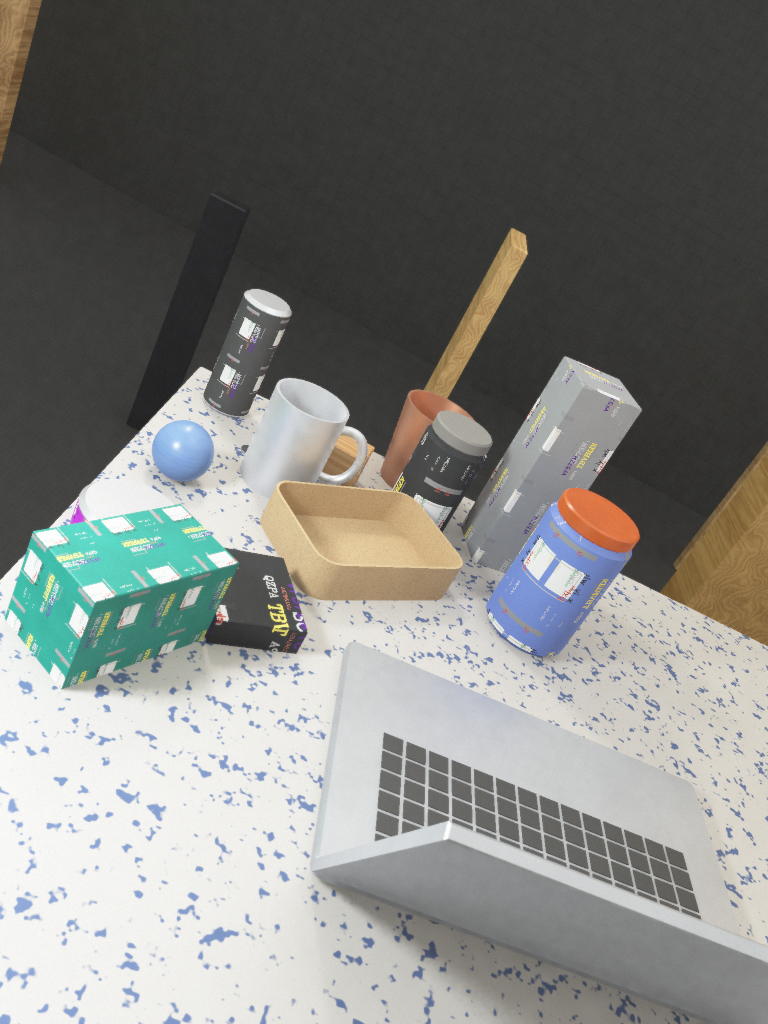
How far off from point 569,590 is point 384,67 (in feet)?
11.23

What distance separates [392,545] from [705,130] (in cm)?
325.3

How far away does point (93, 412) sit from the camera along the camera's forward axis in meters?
2.54

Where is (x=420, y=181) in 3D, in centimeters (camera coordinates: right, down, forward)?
(15.4, -139.2, 384.8)

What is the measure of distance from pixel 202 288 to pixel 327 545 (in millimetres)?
1653

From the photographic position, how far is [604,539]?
815mm

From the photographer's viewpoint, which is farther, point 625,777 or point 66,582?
point 625,777

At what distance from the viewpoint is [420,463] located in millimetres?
942

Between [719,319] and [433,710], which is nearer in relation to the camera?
[433,710]

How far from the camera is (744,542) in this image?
2.12 m

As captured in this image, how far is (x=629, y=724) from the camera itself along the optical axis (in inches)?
34.04

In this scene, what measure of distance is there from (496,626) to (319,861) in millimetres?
379

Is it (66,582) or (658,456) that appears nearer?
(66,582)

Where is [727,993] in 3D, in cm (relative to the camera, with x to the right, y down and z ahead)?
(18.8, 26.4, 50.1)

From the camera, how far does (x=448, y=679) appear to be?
793 mm

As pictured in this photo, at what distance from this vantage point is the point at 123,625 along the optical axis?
0.60 meters

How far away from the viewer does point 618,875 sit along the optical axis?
0.67 meters
